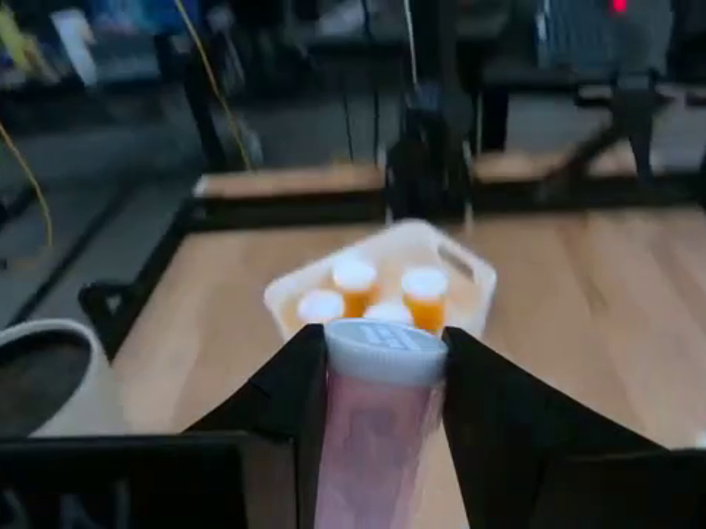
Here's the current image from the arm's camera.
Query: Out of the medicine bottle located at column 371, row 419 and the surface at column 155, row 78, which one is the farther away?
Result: It would be the surface at column 155, row 78.
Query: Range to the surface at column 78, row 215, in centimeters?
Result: Roughly 256.2 cm from the viewpoint.
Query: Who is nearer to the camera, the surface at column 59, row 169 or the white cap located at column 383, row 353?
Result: It's the white cap located at column 383, row 353.
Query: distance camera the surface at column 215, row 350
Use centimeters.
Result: Close to 52.7 cm.
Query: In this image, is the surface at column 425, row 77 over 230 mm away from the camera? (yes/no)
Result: yes
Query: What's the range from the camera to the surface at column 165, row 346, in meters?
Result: Somewhere near 0.542 m.
